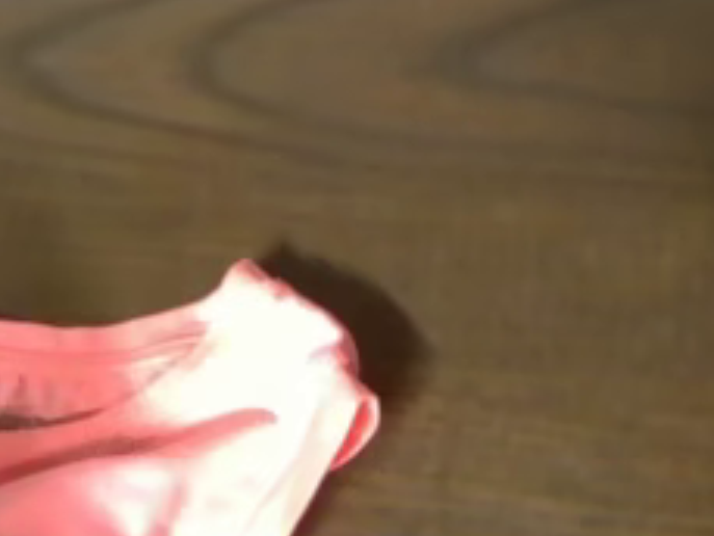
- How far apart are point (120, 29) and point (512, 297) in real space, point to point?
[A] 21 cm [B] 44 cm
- [A] 21 cm
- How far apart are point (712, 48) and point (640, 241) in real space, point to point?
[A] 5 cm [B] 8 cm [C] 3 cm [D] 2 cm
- [B] 8 cm
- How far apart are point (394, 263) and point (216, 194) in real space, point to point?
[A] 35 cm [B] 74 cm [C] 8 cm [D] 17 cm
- [C] 8 cm
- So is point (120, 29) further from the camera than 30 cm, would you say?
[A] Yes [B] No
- [A] Yes
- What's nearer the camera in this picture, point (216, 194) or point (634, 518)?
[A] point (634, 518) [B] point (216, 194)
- [A] point (634, 518)
